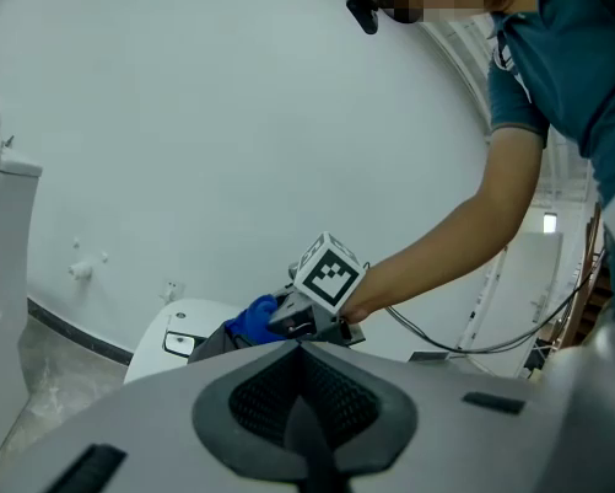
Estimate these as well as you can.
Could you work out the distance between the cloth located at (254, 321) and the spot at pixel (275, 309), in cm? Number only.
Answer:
3.8
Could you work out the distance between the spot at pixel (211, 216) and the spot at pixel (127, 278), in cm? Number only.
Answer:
40.2
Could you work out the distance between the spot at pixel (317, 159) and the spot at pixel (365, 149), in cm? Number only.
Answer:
25.7
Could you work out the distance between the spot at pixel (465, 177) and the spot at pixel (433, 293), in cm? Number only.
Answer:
93.5
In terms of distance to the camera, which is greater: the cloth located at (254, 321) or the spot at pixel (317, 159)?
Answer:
spot at pixel (317, 159)
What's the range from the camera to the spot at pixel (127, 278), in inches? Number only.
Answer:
19.8
